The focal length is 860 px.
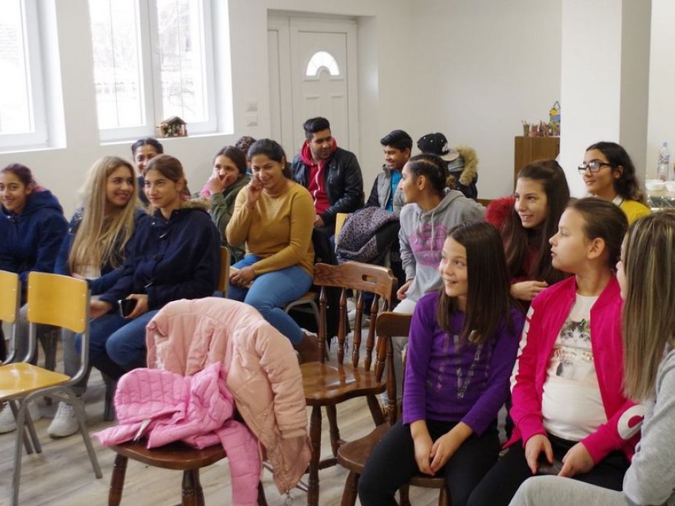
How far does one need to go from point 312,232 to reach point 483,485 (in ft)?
7.59

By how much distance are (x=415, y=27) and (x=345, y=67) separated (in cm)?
89

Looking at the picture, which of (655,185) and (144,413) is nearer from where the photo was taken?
(144,413)

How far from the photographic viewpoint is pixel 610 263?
2.22 meters

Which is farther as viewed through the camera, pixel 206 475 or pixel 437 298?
pixel 206 475

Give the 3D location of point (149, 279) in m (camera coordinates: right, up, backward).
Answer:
(-0.78, -0.11, -3.72)

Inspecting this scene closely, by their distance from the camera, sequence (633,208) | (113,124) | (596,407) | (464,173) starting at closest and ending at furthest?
(596,407), (633,208), (464,173), (113,124)

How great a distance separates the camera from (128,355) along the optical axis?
362 centimetres

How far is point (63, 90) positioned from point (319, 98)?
8.03 ft

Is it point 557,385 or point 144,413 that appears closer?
point 557,385

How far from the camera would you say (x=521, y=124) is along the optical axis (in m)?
7.58

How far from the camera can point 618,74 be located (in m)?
4.10

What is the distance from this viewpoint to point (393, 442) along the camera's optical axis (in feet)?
7.68

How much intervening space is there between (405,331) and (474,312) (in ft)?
1.09

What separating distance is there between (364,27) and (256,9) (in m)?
1.41

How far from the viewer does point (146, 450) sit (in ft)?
8.21

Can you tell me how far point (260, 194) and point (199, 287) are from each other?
711mm

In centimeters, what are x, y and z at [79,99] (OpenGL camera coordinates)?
(-154, 92, -539)

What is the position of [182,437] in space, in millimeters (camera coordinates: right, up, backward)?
(-432, -518, -2500)

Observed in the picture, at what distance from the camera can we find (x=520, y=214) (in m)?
2.80

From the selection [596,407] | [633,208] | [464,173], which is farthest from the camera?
[464,173]

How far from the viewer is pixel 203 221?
370 centimetres

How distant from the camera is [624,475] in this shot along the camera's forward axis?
1963mm
